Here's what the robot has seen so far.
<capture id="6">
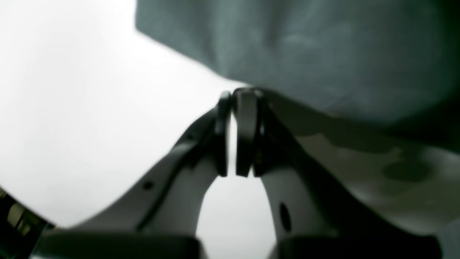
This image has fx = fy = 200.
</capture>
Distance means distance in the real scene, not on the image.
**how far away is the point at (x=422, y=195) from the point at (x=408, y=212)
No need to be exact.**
roughly 17mm

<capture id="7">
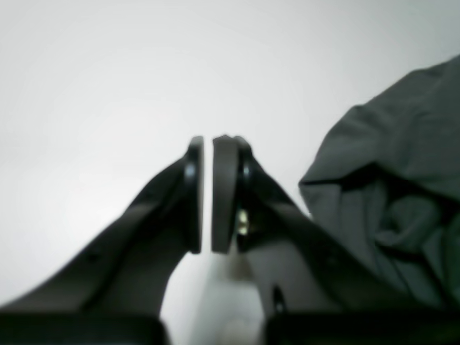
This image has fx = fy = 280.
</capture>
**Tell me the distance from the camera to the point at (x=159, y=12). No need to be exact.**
roughly 187mm

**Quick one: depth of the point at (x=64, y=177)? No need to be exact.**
roughly 139mm

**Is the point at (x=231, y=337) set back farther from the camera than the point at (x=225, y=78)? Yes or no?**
no

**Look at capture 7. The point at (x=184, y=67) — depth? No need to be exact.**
roughly 172mm

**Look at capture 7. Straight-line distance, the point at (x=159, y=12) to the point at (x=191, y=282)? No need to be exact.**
roughly 173mm

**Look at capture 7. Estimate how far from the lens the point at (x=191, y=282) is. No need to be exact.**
roughly 128mm

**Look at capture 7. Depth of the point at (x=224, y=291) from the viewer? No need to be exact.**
roughly 128mm

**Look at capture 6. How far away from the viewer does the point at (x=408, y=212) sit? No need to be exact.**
roughly 140mm

